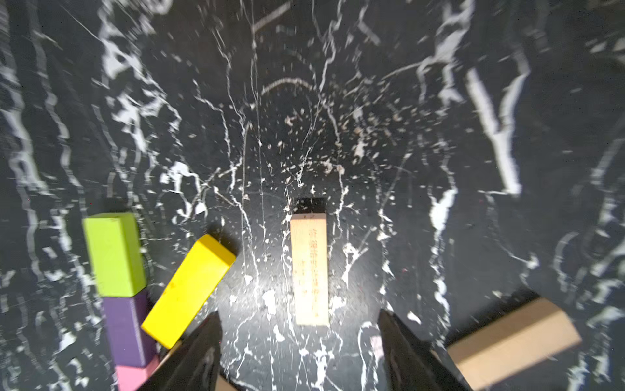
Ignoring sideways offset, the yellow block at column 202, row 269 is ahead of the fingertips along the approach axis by 0.054 meters.
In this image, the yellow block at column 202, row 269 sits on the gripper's left.
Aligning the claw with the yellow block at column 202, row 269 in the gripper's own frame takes 0.072 meters to the left and 0.023 meters down.
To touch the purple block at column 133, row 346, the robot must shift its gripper 0.136 meters to the left, 0.088 meters down and 0.042 meters forward.
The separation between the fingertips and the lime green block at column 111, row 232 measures 0.154 meters.
